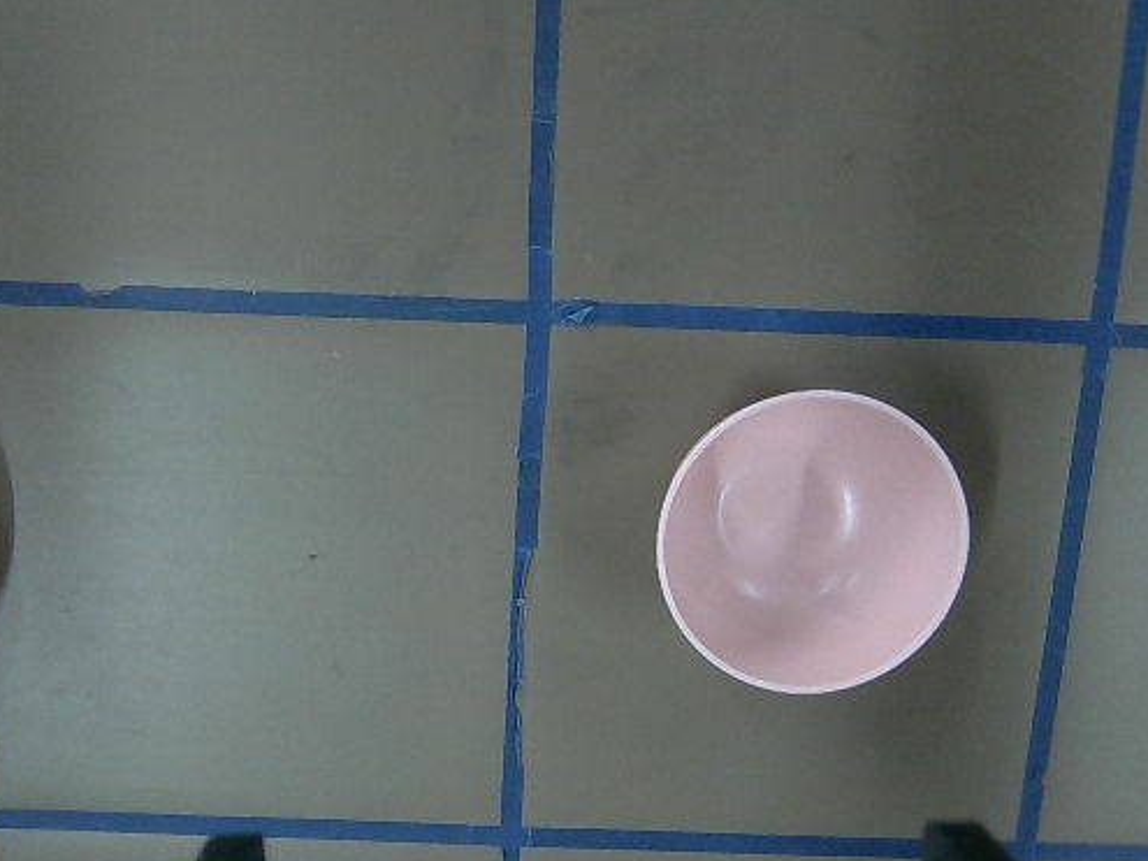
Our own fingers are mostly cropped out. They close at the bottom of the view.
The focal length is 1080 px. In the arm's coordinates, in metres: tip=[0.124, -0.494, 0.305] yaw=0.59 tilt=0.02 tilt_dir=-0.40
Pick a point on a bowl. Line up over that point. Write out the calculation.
Bowl: pixel (817, 541)
Spot straight below the gripper: (533, 514)
Gap right in the picture ≈ 0.122 m
Gap up in the picture ≈ -0.015 m
Picture right, in the arm's axes = (cos(yaw), sin(yaw)) = (cos(0.59), sin(0.59)) = (0.831, 0.556)
Picture up, in the arm's axes = (-sin(yaw), cos(yaw)) = (-0.556, 0.831)
Move = gap right × picture right + gap up × picture up = 0.122 × (0.831, 0.556) + (-0.015) × (-0.556, 0.831) = (0.110, 0.055) m
Target = tip + move = (0.124, -0.494) + (0.110, 0.055) = (0.234, -0.439) m
Distance to move = √(0.110² + 0.055²) = 0.123 m
Lined up before the move (within 0.02 m)? 0.123 ≥ 0.02, so no
